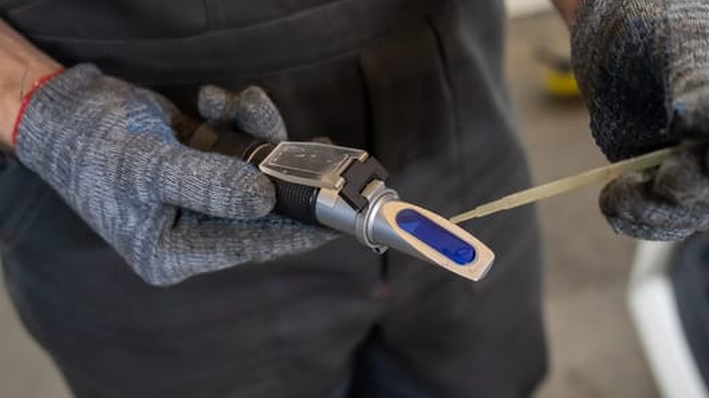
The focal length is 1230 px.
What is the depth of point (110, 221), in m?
0.580
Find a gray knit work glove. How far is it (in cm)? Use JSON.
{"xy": [153, 178], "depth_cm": 55.9}
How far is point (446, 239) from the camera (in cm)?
51.6
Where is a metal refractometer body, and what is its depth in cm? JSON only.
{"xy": [351, 199], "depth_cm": 52.9}
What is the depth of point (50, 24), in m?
0.603
